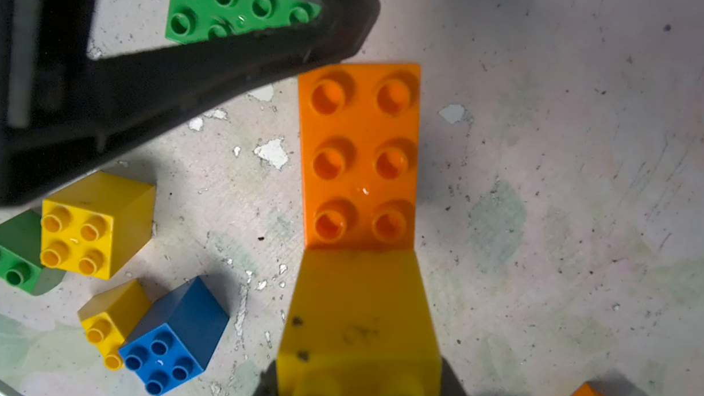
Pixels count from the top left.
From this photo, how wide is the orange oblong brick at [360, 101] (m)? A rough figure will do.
About 0.03 m.

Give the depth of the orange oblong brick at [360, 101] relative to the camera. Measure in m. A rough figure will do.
About 0.10 m.

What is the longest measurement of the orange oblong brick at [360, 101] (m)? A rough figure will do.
About 0.05 m.

